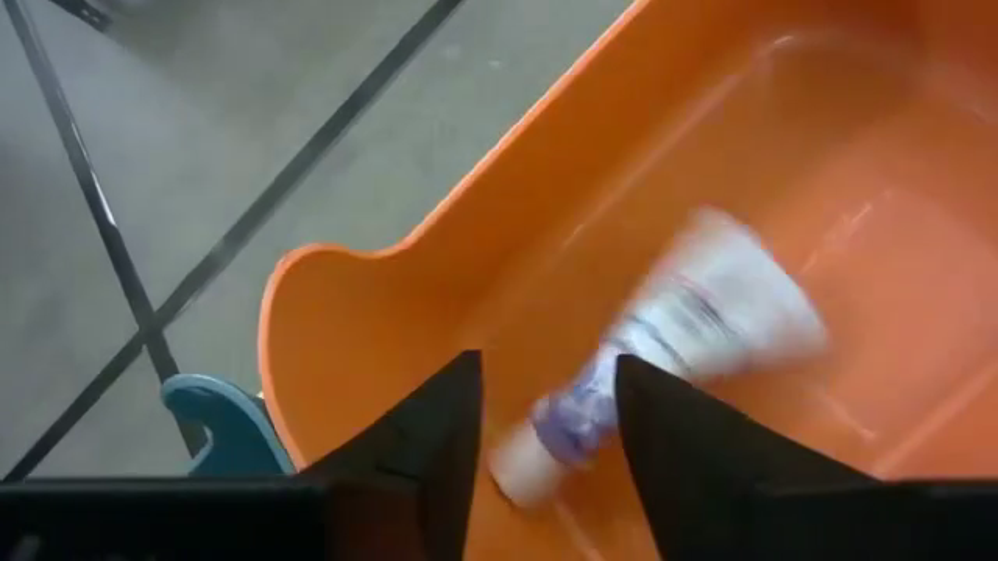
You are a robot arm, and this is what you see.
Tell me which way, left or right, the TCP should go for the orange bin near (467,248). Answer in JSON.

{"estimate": "left"}

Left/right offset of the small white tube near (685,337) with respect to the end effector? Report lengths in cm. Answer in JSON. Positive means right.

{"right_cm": 3.8}

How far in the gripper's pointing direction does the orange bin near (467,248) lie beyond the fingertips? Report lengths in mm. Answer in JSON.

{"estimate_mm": 54}

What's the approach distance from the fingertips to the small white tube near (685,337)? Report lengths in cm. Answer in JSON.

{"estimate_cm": 2.6}

